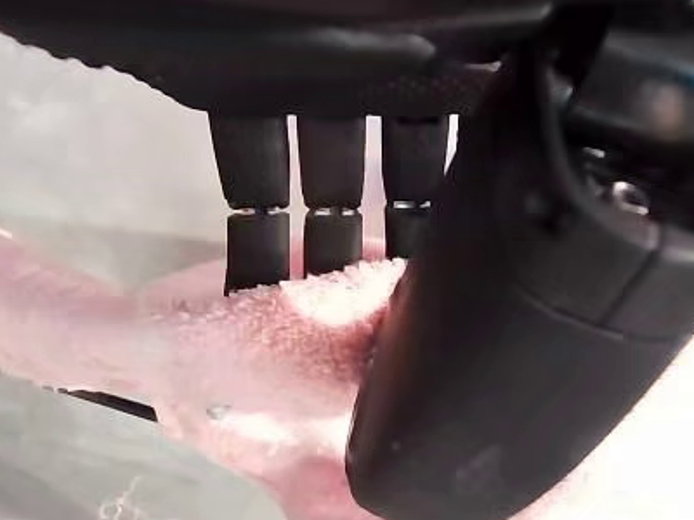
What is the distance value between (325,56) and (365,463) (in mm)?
67

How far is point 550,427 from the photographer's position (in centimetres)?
6.7

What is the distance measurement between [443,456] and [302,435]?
74 mm

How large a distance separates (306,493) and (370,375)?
0.115 meters

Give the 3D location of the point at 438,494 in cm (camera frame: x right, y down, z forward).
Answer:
(1.5, 3.8, 8.4)

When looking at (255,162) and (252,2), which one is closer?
(252,2)

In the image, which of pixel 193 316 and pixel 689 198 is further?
pixel 193 316

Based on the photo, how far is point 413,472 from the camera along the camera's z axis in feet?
0.270

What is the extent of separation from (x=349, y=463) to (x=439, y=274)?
0.052 meters

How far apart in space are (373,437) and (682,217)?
0.059 m

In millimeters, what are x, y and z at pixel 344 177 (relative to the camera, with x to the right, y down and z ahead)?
(0, -21, 131)

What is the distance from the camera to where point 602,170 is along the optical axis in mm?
51

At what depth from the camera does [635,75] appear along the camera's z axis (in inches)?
1.88

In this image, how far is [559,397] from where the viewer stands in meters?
0.063

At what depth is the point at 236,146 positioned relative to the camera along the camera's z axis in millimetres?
130

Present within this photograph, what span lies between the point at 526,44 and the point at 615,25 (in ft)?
0.034

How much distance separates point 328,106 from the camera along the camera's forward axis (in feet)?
0.279

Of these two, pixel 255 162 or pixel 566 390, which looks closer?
pixel 566 390

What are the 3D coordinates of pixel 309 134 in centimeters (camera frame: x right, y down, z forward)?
(-0.8, -2.9, 12.1)

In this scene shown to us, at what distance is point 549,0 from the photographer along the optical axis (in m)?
0.049

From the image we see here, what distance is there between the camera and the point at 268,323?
125 millimetres
